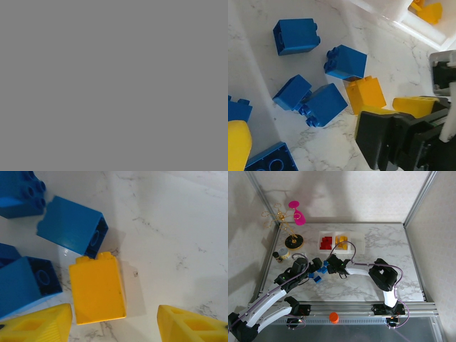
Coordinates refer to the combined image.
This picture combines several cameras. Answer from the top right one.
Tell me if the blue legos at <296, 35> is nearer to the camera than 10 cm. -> No.
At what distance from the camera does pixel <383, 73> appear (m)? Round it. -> 0.32
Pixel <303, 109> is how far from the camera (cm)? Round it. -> 24
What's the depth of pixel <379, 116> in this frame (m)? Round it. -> 0.20
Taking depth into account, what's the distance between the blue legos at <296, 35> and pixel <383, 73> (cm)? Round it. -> 15
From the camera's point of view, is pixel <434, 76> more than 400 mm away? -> No.
